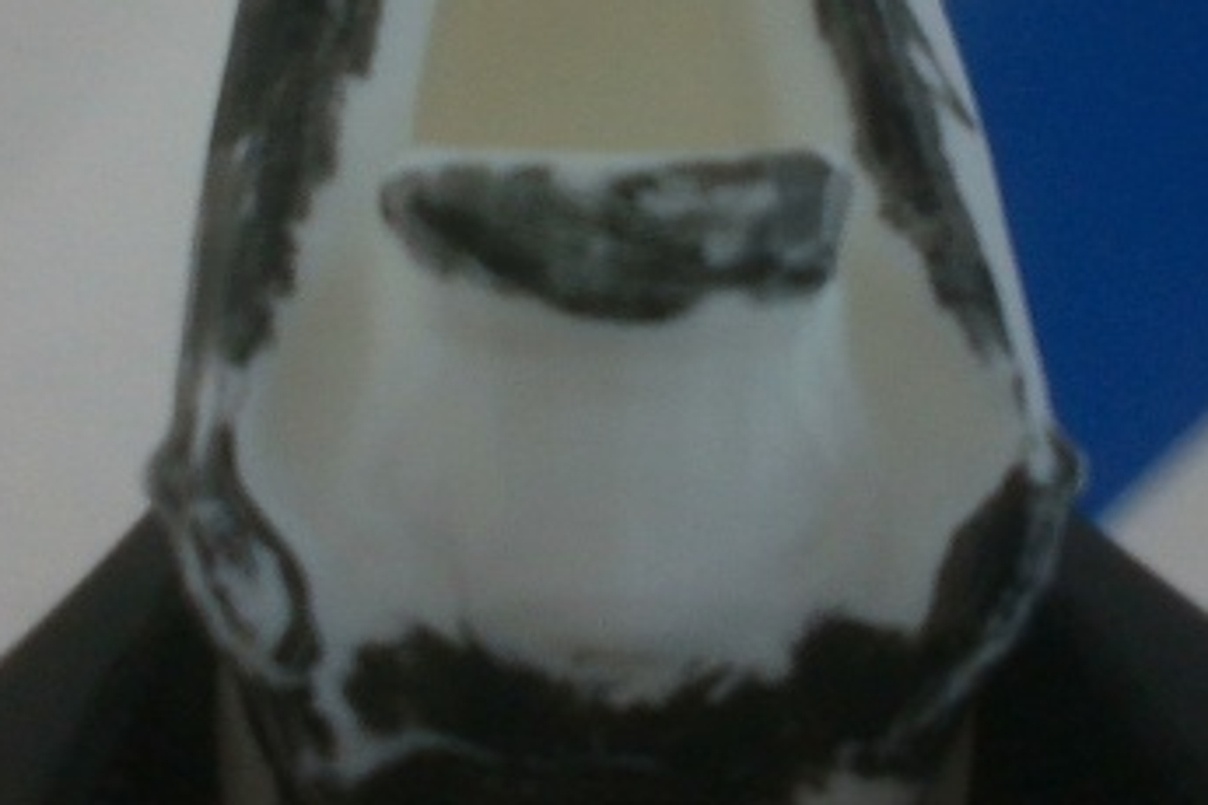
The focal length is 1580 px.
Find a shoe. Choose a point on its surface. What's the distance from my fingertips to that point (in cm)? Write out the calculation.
Where the fingertips would meet: at (609, 563), depth ≈ 11.9 cm
Shoe: at (614, 386), depth ≈ 9.3 cm
Forward = object depth - fingertip depth = 9.3 - 11.9 = -2.6 cm
Right of the fingertips ≈ -0.1 cm
Down from the fingertips ≈ -1.7 cm
Distance = sqrt(forward^2 + right^2 + down^2) = sqrt((-2.6)^2 + (-0.1)^2 + (-1.7)^2) = 3.1 cm
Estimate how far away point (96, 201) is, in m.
0.32
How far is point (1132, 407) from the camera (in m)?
0.30
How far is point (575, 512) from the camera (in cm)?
9.2
